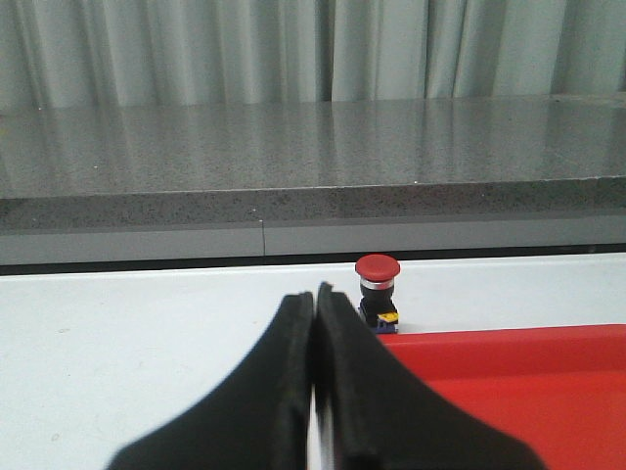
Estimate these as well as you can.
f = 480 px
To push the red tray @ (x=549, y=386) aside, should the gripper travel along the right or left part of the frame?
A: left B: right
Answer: B: right
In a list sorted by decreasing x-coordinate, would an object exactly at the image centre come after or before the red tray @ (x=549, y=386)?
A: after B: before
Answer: A: after
